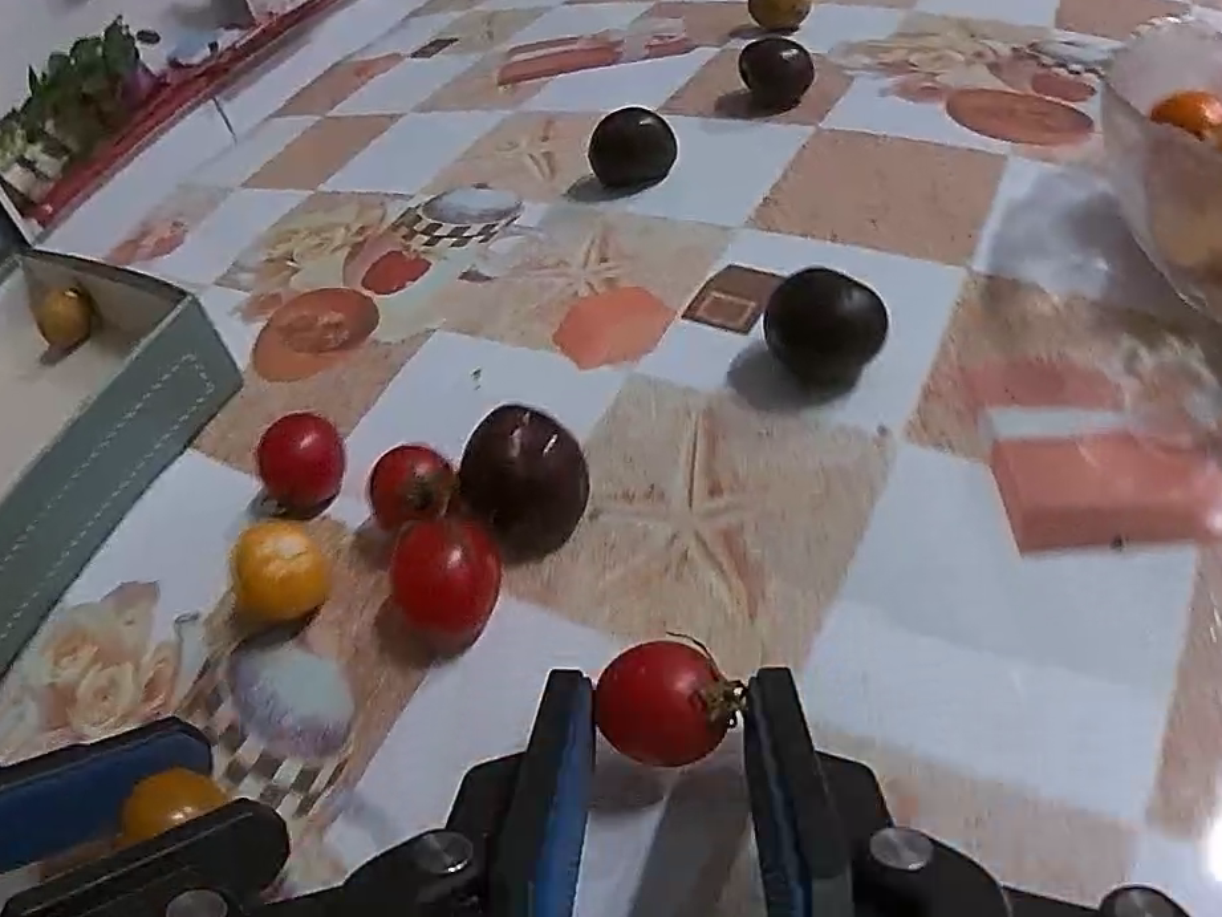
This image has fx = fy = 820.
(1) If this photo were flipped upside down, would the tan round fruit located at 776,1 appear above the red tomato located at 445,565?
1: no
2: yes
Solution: 1
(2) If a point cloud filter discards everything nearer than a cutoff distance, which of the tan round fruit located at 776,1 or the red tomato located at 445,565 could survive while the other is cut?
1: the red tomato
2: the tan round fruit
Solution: 2
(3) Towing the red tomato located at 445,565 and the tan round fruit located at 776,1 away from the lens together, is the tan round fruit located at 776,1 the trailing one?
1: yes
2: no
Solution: 2
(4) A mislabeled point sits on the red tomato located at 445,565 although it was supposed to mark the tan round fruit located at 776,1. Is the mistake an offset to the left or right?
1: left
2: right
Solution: 1
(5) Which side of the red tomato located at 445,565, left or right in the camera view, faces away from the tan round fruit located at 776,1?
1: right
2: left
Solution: 2
